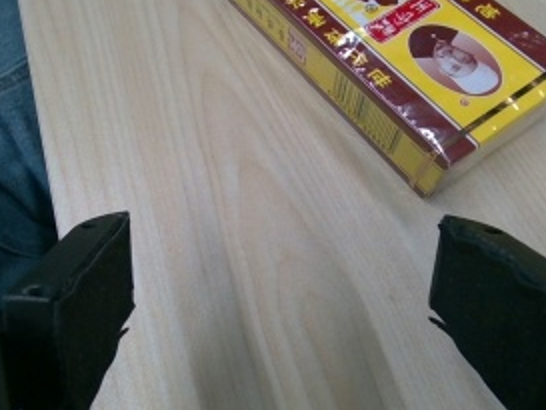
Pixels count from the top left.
Guess how far the surface at 61,313 is from the lens. Give it in cm. 6.1 cm
Between the surface at 403,409 and the box @ 401,55, which is further from where the shot was taken? The box @ 401,55
Checking: how far is the surface at 505,341 from my camera right now in cm? 7.7 cm
